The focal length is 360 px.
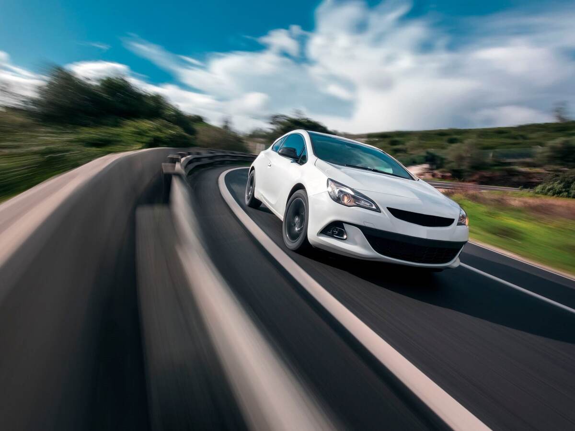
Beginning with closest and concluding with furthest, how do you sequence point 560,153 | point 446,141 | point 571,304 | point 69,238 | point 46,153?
point 69,238
point 571,304
point 46,153
point 560,153
point 446,141

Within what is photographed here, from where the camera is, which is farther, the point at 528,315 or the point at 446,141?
the point at 446,141

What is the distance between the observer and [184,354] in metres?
1.88

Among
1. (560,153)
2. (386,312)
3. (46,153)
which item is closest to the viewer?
(386,312)

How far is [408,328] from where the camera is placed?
115 inches

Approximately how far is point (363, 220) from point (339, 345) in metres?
1.44

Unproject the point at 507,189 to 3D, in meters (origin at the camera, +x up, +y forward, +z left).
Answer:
(2.20, 30.69, -18.57)

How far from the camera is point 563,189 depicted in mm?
25188

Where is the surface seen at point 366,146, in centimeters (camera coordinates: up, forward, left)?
(107, 565, -122)

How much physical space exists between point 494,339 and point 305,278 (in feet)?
5.52

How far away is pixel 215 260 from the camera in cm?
372

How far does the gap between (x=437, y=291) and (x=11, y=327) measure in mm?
3755

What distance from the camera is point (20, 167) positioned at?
16.7 ft

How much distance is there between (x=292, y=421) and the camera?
1.07 m

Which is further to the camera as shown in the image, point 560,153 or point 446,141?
point 446,141

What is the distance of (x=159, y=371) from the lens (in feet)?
5.73

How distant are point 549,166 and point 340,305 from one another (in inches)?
1397

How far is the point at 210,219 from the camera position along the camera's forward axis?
18.1ft

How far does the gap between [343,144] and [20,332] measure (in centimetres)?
465

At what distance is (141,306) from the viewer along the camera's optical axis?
7.43ft

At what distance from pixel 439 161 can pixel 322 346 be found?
4264 cm

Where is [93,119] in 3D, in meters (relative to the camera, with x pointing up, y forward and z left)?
(4.73, 18.00, 9.59)

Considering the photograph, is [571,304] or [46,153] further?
[46,153]
